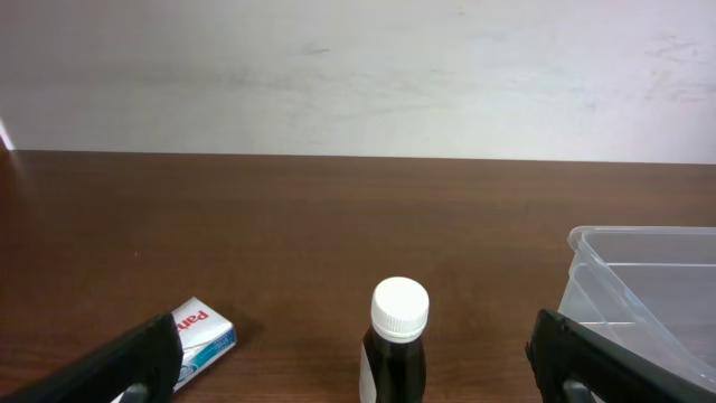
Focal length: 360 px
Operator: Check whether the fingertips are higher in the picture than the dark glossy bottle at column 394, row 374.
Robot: Yes.
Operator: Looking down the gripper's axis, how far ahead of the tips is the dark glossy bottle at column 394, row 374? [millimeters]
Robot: 63 millimeters.
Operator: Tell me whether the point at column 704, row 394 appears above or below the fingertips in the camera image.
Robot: In the camera image, the point at column 704, row 394 is below the fingertips.
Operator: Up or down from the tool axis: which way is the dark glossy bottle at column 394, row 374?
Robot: You'd move down.
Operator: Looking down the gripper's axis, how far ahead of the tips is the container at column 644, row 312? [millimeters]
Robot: 83 millimeters.
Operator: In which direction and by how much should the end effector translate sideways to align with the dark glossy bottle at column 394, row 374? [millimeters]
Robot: My estimate is 19 millimeters to the right.
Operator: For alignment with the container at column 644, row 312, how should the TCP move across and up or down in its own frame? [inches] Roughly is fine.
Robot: Shift 6 inches to the right and 3 inches down.
